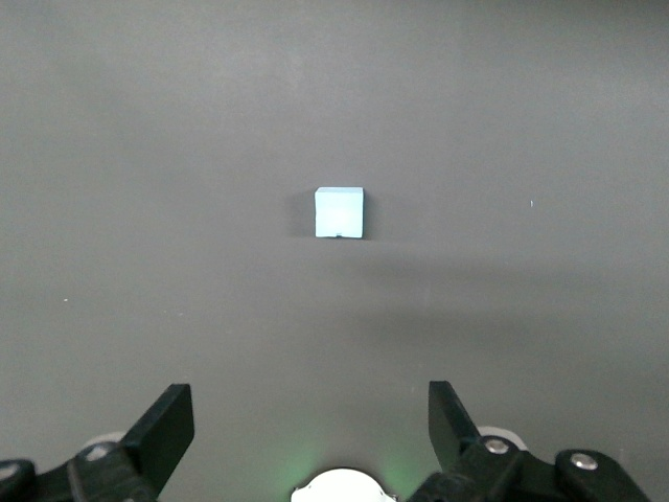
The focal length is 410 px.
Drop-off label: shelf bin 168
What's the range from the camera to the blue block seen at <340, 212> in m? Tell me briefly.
The camera is 0.522 m from the blue block seen at <340, 212>.
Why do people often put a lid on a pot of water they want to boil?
The lid keeps heat in, so the water boils sooner.
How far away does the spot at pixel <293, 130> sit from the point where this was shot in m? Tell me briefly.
0.557 m, roughly.
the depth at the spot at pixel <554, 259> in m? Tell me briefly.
Roughly 0.586 m.
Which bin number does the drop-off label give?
Bin 168
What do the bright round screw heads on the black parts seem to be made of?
They seem to be made of shiny metal.
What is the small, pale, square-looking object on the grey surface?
A small pale block
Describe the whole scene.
A pale, square-looking block sits on a plain grey surface, with soft shadows on either side of it. Two black gripper fingers reach in from the bottom corners, and a bright white rounded part shows between them with a faint green glow around it.
